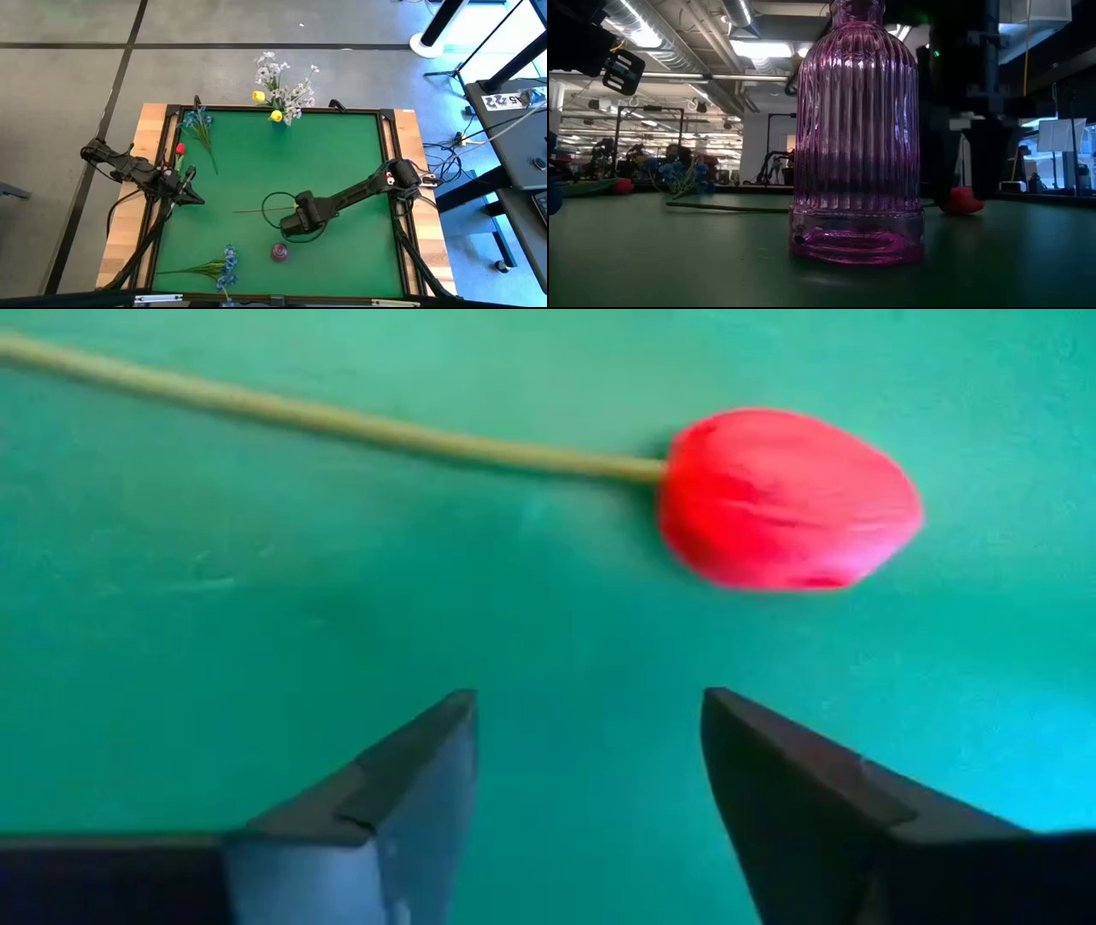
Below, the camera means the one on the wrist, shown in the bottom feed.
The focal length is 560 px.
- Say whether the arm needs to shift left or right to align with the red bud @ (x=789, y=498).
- I'd say right.
